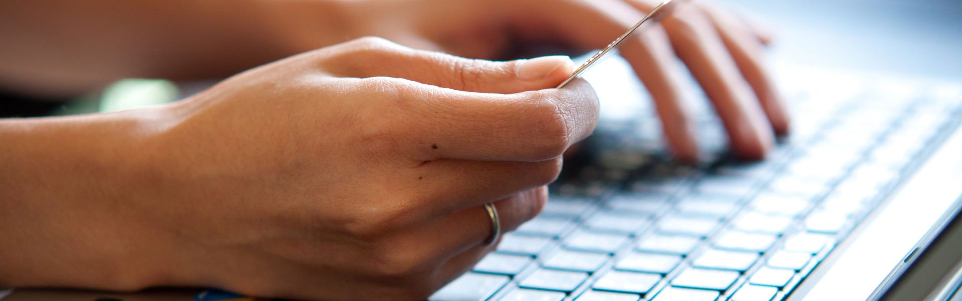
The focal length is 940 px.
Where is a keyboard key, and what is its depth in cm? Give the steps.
Pixel: (627, 282)
Endpoints: (591, 286), (660, 280)
Span in pixels = √((660 - 591)² + (286 - 280)²) = 69 px
True span ≈ 1.6 cm
Distance from the camera = focal length · true span / span in pixels = 940 · 1.6 / 69 = 21.8 cm
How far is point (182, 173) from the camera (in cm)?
22.0
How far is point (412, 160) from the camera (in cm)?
20.4
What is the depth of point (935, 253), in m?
0.213
